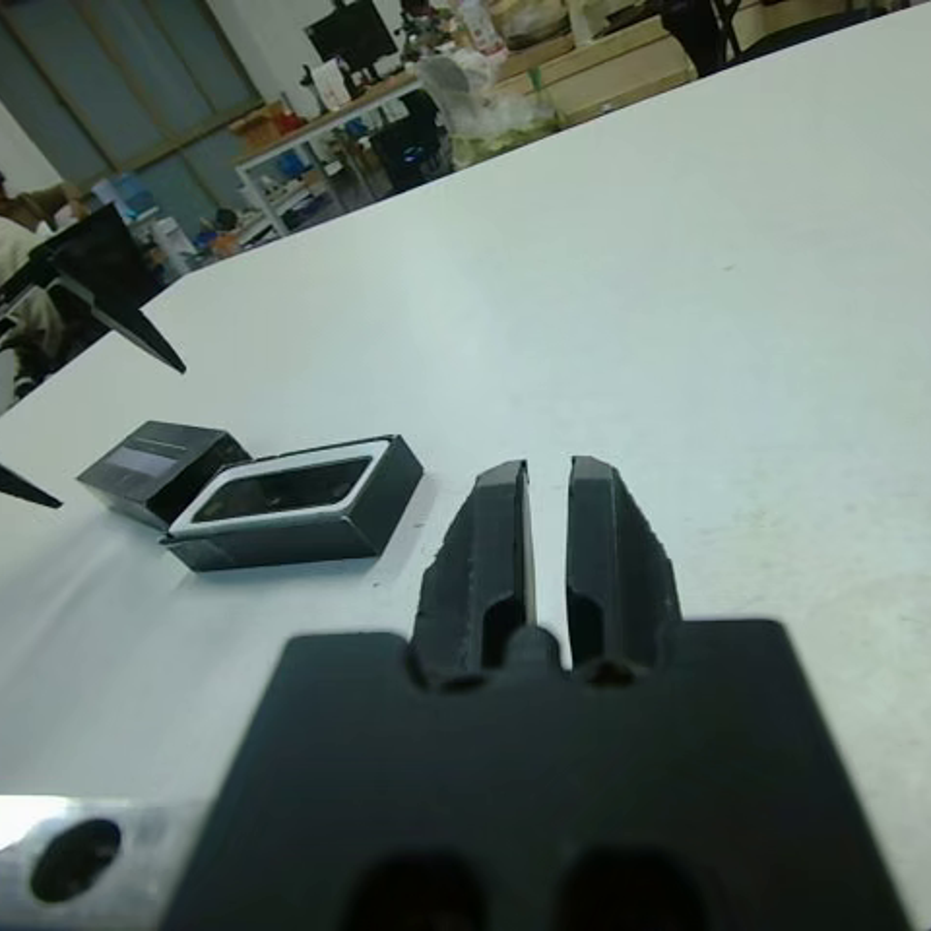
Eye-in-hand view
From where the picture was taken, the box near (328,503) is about 0.214 m away.
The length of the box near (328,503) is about 0.108 m.
